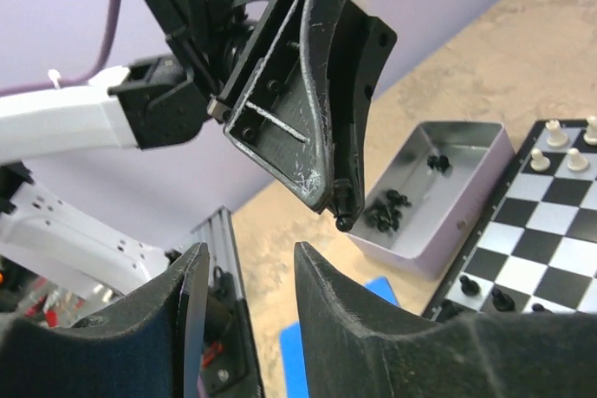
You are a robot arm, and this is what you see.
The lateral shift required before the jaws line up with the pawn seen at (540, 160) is 0.294 m to the right.
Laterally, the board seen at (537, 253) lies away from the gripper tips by 0.260 m to the right.
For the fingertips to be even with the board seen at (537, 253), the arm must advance 0.099 m.
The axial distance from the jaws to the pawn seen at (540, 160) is 0.195 m.
